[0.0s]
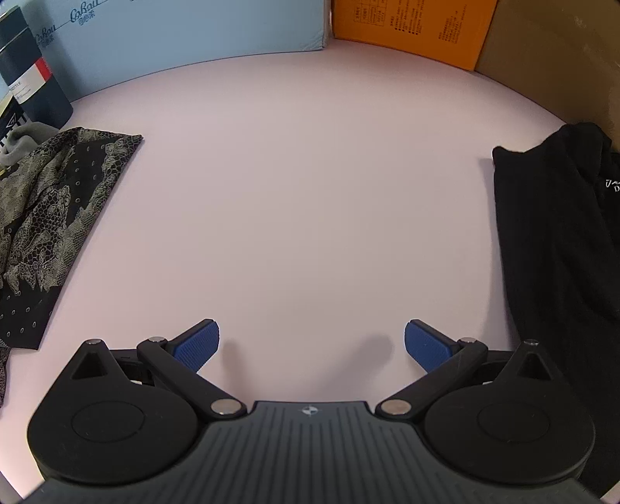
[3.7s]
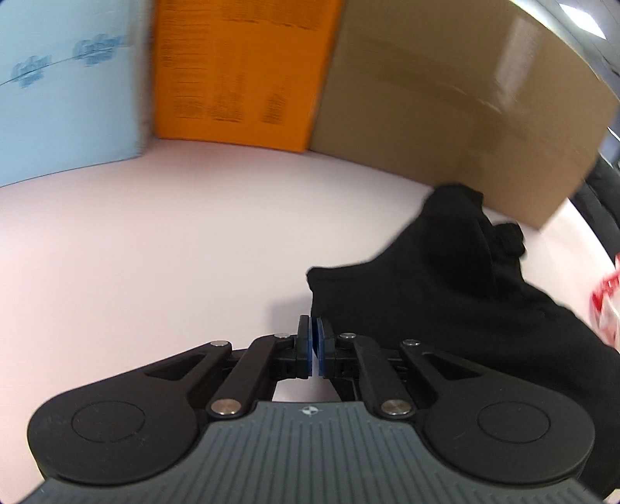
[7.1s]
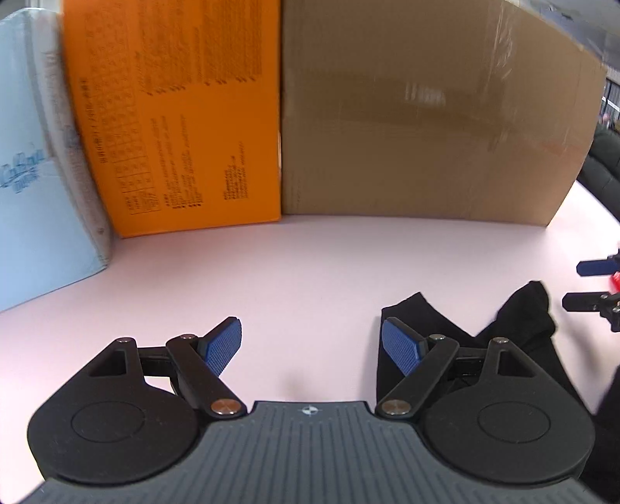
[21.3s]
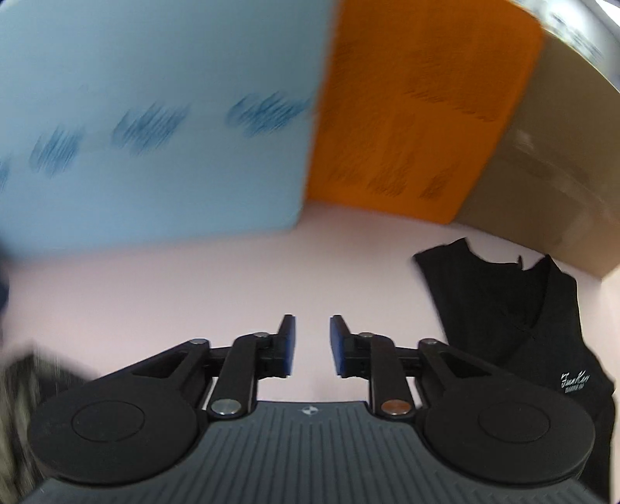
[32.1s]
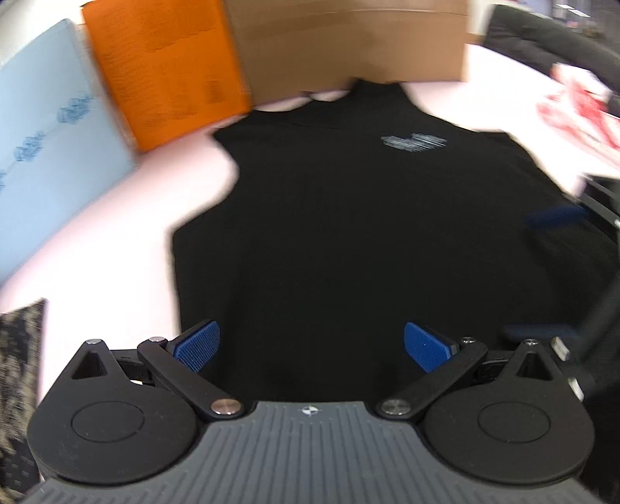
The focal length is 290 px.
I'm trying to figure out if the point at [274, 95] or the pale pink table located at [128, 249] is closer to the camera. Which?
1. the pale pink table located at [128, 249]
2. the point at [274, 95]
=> 1
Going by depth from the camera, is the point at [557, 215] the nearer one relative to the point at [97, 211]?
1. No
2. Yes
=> 2
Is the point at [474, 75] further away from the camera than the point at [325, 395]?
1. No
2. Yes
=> 2
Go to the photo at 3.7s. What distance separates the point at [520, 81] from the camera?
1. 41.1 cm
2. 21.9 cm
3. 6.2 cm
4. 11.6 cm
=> 2
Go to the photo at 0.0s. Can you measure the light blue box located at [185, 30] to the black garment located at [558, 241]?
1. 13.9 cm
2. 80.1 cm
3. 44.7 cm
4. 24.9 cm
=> 3
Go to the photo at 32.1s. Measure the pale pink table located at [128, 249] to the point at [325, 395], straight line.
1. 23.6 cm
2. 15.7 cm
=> 1
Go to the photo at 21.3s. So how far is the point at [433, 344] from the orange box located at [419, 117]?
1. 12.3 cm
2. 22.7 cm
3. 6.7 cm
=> 2
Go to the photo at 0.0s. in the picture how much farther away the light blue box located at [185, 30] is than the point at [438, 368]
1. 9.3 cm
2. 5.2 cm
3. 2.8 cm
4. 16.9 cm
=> 4
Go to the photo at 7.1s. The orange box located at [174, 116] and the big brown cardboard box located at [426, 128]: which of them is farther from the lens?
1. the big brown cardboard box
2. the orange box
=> 1
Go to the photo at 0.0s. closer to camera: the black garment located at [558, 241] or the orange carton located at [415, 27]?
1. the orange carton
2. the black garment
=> 2
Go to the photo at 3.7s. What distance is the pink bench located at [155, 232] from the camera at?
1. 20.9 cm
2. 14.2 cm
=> 1
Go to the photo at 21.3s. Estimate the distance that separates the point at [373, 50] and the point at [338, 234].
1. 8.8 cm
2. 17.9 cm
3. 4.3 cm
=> 2
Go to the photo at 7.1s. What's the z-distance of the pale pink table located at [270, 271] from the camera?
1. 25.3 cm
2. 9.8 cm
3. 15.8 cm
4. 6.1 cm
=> 1
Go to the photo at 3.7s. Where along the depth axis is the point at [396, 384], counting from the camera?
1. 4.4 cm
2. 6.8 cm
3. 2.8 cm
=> 2
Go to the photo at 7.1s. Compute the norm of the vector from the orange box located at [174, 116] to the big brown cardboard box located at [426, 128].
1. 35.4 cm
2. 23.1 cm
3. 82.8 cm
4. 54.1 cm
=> 2
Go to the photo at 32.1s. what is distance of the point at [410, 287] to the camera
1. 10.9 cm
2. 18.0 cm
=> 2
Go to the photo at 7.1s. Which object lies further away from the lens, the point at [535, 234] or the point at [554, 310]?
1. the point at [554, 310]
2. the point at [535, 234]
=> 2
